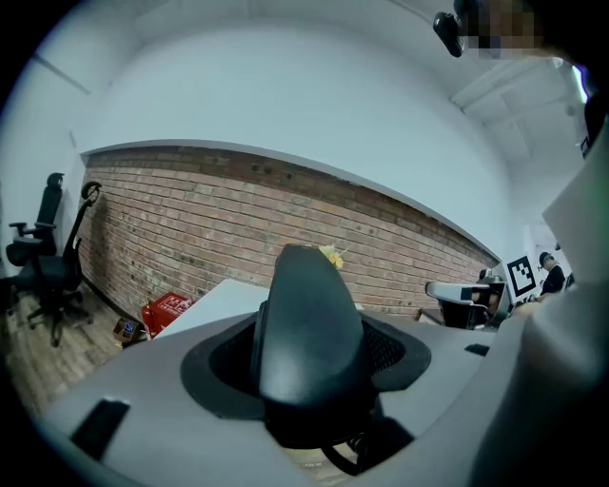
How much more distant than the handset at (306, 328) is the spot at (388, 122)? Use millimetres. Roughly is fine. Tell me briefly.
Answer:
Looks like 513 mm.
Can you tell how far the table at (205, 303) is from the camera? Use millimetres. Roughly is fine. Tell me briefly.
Answer:
Estimated at 447 mm.
How far off is the spot at (426, 236) from whoever took this picture? Use millimetres. Roughly is fine. Tell me briefly.
Answer:
Approximately 841 mm.
